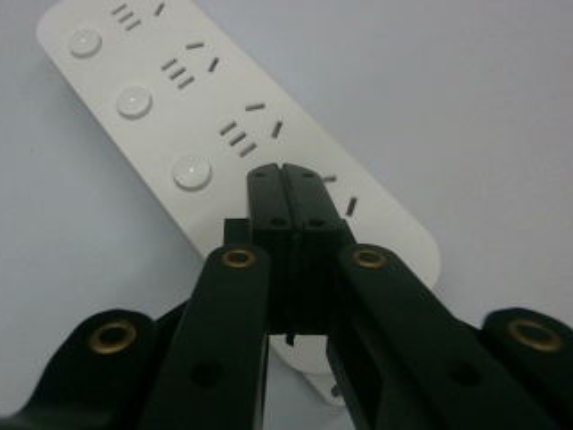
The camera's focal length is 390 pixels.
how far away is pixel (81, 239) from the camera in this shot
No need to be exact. 17 centimeters
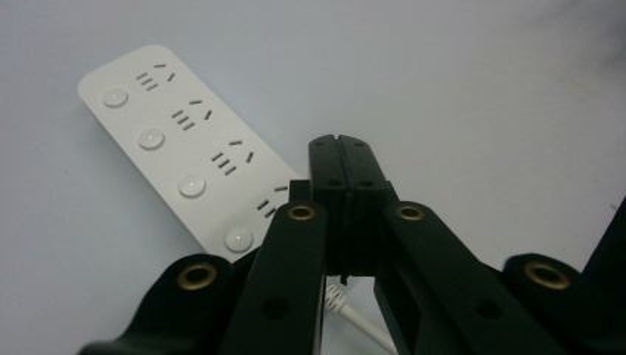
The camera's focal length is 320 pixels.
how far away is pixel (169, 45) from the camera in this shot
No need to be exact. 27 centimeters
